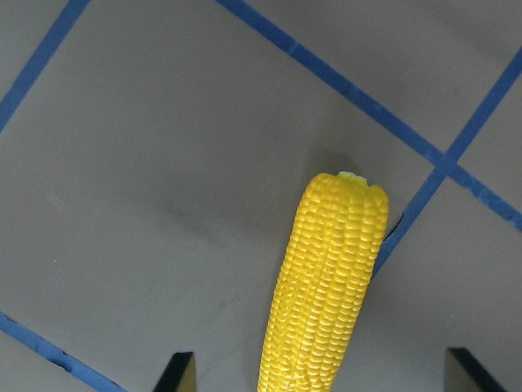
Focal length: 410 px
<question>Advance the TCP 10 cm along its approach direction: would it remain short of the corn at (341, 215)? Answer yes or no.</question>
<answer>no</answer>
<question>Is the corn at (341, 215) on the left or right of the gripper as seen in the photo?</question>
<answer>right</answer>
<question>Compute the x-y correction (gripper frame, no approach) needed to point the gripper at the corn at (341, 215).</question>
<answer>1.7 cm right, then 5.1 cm up</answer>
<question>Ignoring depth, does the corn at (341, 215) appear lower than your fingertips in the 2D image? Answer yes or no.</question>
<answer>no</answer>
